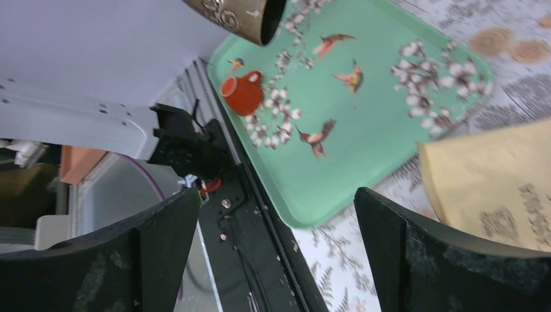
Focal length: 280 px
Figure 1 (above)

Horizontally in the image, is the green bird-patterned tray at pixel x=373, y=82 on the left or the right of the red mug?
Right
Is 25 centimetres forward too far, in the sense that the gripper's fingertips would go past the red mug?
No
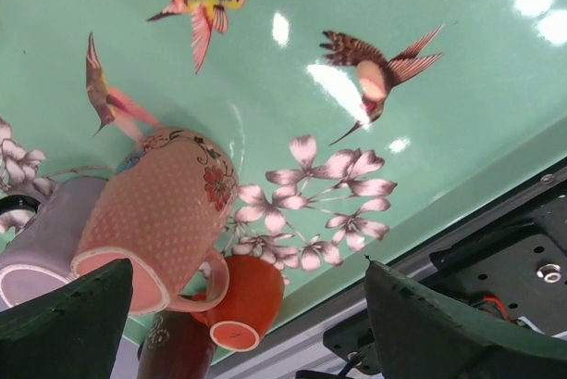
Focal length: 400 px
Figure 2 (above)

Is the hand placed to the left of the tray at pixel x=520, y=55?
Yes
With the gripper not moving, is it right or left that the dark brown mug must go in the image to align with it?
Right
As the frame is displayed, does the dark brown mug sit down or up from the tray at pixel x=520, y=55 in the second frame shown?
Down
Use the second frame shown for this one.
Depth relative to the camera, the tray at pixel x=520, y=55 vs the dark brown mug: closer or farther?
Closer
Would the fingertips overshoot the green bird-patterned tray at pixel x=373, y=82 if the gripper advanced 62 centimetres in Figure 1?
Yes
